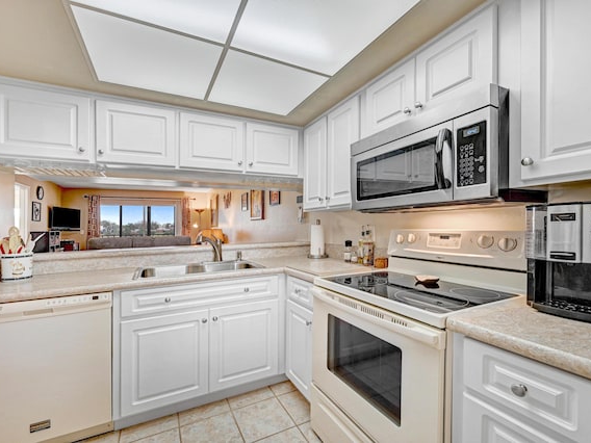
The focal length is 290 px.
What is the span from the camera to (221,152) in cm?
219

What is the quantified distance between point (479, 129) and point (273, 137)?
5.29 feet

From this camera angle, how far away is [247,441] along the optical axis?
158cm

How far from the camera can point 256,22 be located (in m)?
1.21

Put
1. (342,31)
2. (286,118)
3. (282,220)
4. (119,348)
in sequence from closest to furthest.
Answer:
1. (342,31)
2. (119,348)
3. (286,118)
4. (282,220)

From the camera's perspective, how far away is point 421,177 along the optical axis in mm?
1329

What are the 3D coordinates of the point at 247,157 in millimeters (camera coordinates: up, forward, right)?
(509, 2291, -388)

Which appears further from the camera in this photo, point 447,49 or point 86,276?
point 86,276

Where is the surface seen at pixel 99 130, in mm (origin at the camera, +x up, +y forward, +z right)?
(584, 1824, -1261)

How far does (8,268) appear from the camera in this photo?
65.3 inches

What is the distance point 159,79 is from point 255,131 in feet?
2.69

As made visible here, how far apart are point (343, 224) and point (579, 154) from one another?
1.66m

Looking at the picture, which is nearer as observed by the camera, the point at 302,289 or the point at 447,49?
the point at 447,49

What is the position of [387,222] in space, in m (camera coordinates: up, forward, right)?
(0.00, 2.04, 0.64)

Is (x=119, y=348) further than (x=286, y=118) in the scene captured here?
No

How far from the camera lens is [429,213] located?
5.71 feet

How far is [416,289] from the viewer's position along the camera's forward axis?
140 cm

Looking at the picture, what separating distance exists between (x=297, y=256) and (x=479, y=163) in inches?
74.3

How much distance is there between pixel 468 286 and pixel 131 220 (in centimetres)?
798

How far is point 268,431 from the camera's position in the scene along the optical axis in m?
1.66

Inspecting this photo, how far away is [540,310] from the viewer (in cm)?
102

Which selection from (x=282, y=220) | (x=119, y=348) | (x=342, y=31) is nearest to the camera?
(x=342, y=31)

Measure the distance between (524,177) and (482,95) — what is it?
1.10 feet
